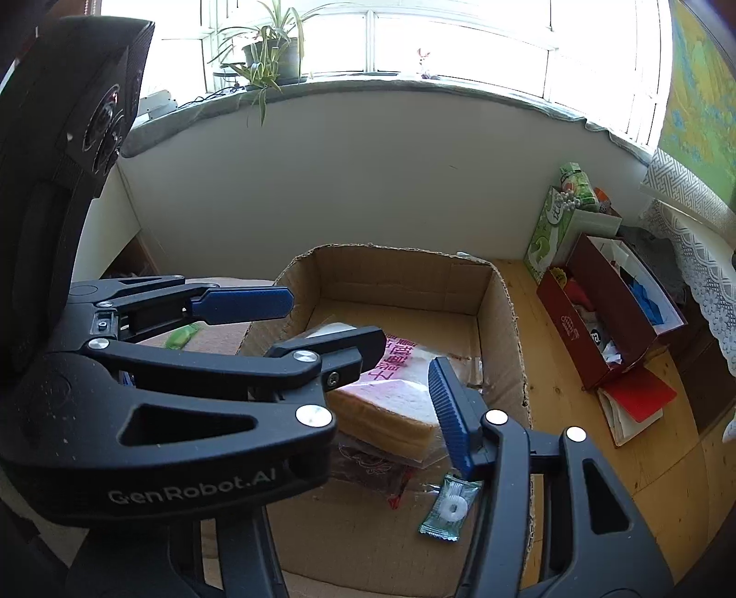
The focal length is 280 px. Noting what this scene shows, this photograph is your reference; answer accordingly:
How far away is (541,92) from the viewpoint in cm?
95.0

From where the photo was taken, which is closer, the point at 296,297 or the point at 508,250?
the point at 296,297

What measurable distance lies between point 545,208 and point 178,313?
0.76 m

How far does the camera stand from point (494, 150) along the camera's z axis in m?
0.53

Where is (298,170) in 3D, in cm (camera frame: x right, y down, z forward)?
(-15.7, -26.5, 57.7)

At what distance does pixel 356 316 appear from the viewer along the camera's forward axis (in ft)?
0.86

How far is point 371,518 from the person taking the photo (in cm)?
13.5

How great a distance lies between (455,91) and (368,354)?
0.57m

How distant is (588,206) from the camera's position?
0.47m

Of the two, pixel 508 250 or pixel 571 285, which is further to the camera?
pixel 508 250

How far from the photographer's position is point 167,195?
59.7 cm

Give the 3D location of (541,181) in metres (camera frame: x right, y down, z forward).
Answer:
(0.422, -0.266, 0.566)

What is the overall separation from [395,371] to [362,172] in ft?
1.74

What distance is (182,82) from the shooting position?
0.83 m

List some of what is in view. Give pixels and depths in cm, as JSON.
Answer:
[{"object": "potted plant", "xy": [268, 55], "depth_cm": 32.2}, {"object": "small mint packet", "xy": [448, 508], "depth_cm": 13.1}]

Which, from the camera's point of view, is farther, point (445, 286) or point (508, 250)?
point (508, 250)

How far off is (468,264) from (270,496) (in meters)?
0.21

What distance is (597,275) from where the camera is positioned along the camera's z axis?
1.543ft
